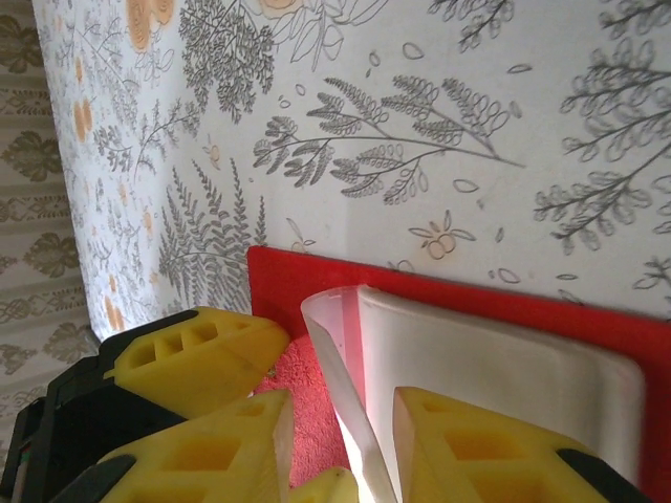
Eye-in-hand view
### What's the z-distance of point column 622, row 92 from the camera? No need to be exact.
7 cm

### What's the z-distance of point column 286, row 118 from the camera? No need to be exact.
15 cm

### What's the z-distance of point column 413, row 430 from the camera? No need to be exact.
7 cm

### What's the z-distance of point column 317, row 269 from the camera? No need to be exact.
15 cm

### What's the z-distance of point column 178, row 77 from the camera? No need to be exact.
21 cm

